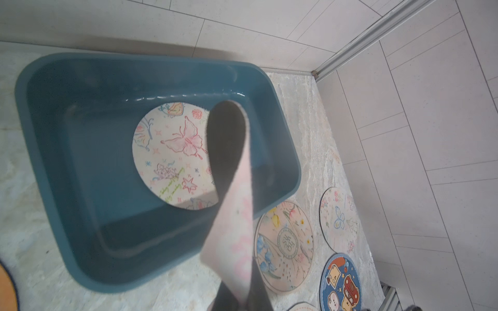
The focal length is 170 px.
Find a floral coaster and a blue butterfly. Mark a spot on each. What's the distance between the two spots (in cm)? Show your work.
Floral coaster: pixel (168, 146), depth ≈ 26.7 cm
Blue butterfly: pixel (339, 221), depth ≈ 48.8 cm
Offset across the image ≈ 42.6 cm
Depth offset = 48.8 - 26.7 = 22.1 cm
Straight-line distance = sqrt(offset across the image^2 + depth offset^2) = sqrt(42.6^2 + 22.1^2) = 48.0 cm
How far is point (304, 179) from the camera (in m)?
0.447
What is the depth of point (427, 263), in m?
0.490
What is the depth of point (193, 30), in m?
0.308
